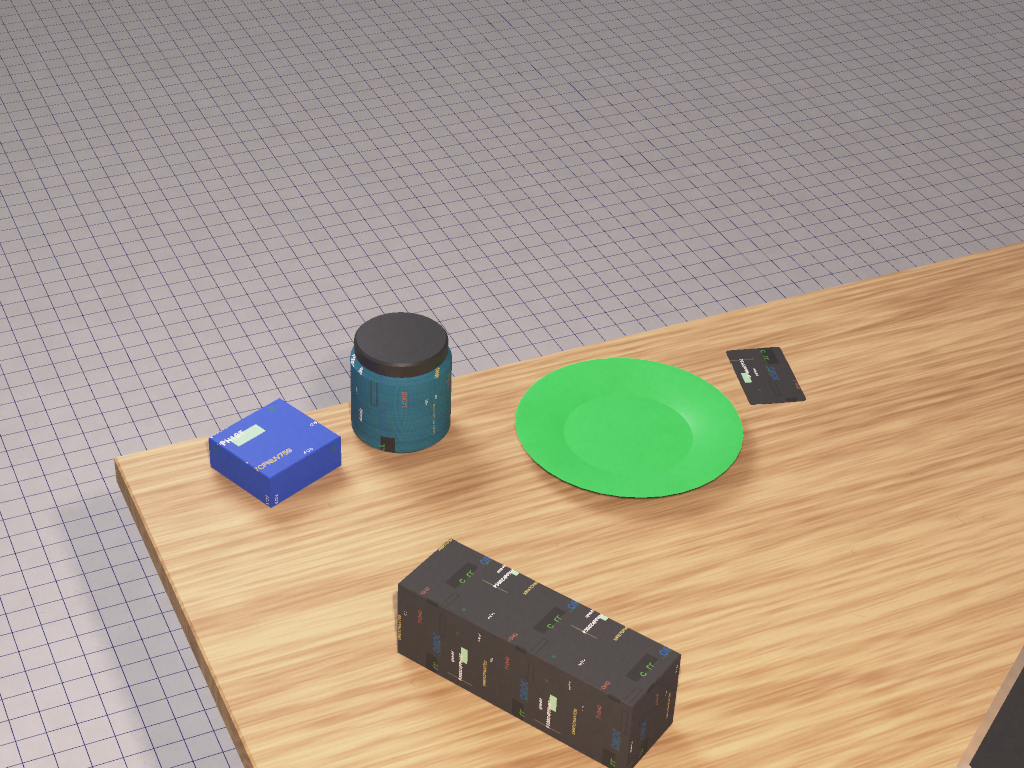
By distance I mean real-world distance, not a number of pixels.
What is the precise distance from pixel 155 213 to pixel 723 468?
7.377 ft

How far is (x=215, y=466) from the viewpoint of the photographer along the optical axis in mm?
1597

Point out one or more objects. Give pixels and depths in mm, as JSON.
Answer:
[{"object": "box", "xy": [538, 655], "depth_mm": 1333}, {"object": "card", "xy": [765, 376], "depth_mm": 1740}]

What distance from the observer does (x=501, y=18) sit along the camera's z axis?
14.424ft

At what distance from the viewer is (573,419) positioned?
1671 millimetres

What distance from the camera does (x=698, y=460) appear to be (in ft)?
5.32

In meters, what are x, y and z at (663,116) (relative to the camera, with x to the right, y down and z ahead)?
(0.328, -0.579, 4.035)

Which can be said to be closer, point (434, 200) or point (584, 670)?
point (584, 670)

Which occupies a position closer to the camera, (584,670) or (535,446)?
(584,670)

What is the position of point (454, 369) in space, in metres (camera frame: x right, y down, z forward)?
(-0.100, -0.025, 3.257)

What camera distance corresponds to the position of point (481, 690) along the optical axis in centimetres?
139.0

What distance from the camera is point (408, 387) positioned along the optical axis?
5.183 feet

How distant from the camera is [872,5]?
4533 millimetres

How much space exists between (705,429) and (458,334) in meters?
1.71

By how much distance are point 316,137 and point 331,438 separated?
2.40 m

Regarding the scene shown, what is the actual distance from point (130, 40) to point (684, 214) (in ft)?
4.56

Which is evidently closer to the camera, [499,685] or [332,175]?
[499,685]

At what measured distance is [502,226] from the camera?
3646 millimetres
